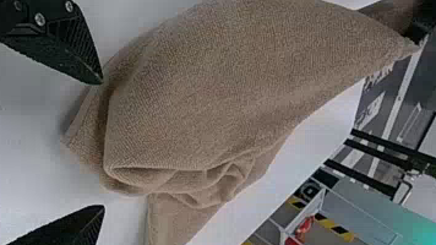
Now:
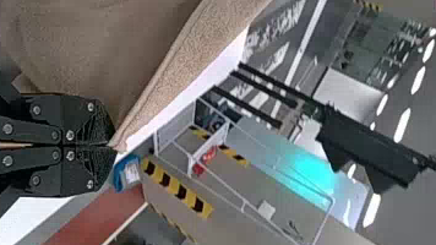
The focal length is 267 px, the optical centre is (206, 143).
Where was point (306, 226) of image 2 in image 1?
out of view
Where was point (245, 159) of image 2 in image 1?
[349, 233]
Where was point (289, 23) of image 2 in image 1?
[383, 73]
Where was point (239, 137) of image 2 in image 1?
[338, 206]
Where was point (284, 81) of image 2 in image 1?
[381, 135]
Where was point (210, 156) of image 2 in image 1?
[304, 228]
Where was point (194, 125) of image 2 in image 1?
hidden
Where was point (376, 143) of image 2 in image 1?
out of view
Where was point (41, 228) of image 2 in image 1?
out of view
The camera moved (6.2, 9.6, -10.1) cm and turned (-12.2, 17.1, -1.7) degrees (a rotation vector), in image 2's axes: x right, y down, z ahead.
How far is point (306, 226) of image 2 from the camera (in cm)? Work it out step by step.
Same point in image 1: out of view, so can't triangulate
Depth ≈ 221.2 cm
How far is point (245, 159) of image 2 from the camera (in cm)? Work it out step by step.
Same point in image 1: (349, 233)
Lens distortion: small
Corrected for the turn = (349, 233) rotated by (12.2, -17.1, 1.7) degrees = (253, 170)
Shift in y = 170 - 159 = 11 px
Pixels from centre = 170 - 143 = 27 px
Depth = (focal length · move down - pixels from centre · move ahead) / shift = (267 · 9.6 - 27 · (-10.1)) / 11 = (2563.2 - (-272.7)) / 11 = 2835.9 / 11 = 257.8 cm
